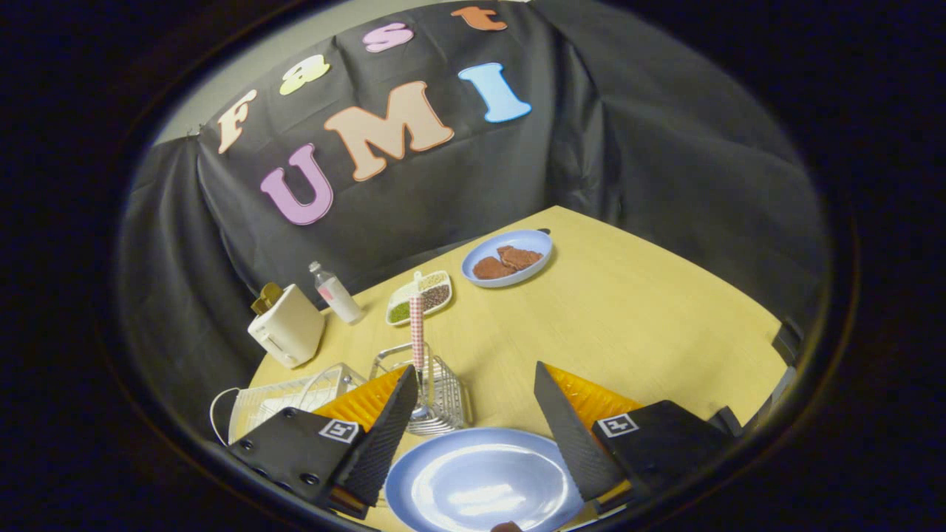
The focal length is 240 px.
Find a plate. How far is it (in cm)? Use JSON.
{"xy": [533, 241], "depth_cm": 53.3}
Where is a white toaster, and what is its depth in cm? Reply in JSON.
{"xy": [287, 327], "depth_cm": 44.5}
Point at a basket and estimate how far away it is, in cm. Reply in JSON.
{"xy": [441, 414], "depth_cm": 19.7}
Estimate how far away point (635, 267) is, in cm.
35.4
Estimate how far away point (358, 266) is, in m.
0.846
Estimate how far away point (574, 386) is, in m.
0.109
